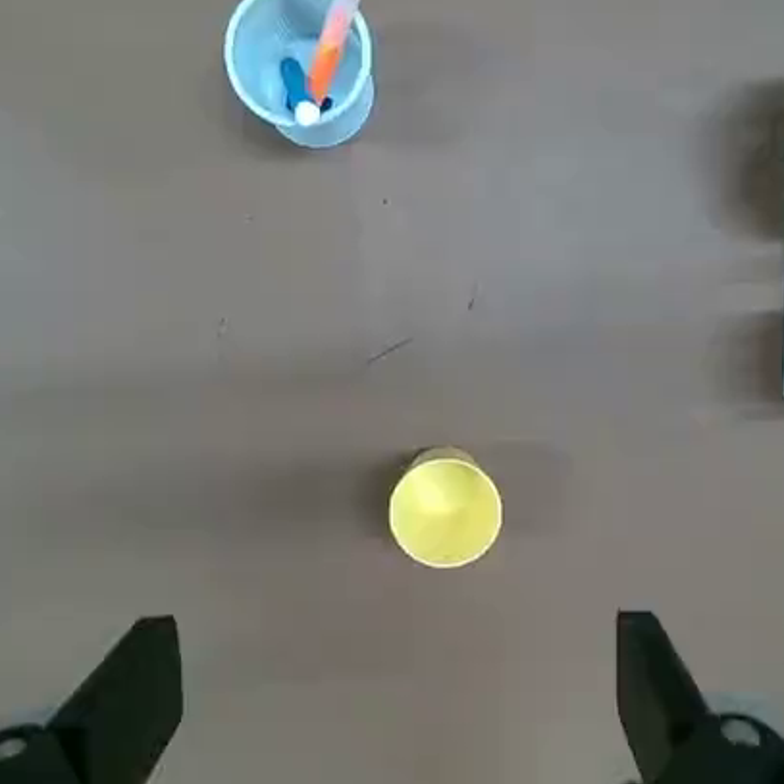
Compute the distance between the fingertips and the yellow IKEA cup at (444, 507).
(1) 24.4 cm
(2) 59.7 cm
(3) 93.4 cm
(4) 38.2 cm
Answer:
(4)
